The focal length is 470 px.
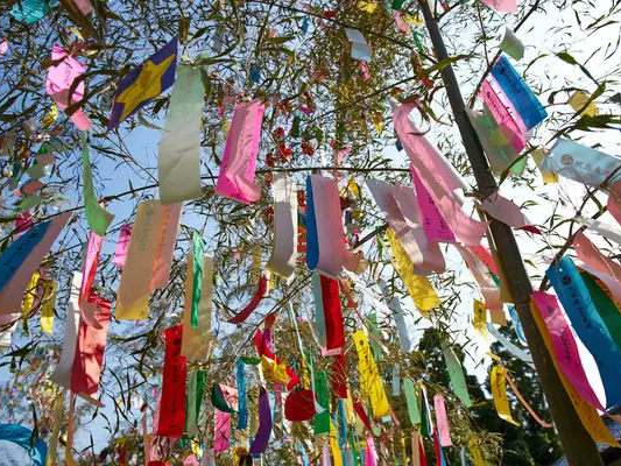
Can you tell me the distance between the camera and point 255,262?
1.99 metres

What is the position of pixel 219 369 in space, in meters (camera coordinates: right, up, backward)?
(-0.41, -0.62, -2.14)

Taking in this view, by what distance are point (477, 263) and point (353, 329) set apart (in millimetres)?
1172

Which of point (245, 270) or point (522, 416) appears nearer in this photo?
point (245, 270)

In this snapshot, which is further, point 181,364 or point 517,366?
point 517,366

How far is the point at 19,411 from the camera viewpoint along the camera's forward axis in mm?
4378

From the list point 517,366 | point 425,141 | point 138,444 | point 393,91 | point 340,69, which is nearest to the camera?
point 425,141

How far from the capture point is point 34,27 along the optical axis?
1667 mm

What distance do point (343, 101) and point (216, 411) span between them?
149cm

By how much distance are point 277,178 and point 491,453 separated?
2.25 m

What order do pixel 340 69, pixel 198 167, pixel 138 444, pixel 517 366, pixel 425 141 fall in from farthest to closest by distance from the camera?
pixel 517 366
pixel 138 444
pixel 340 69
pixel 425 141
pixel 198 167

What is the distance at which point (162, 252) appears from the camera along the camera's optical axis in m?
1.12

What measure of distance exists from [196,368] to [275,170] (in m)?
1.05

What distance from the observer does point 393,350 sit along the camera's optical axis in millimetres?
2339

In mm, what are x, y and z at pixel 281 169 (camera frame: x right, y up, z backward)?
(-82, 178, -1331)

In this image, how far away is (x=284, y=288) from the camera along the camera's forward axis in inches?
79.9

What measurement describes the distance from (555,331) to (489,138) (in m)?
0.52

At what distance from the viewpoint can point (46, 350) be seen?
2.41 metres

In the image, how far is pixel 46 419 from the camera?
7.74ft

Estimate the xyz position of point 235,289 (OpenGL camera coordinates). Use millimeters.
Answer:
(-336, -255, -2135)

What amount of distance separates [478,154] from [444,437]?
138 centimetres

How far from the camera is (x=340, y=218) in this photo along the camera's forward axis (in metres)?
1.21

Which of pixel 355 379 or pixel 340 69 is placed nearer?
pixel 340 69
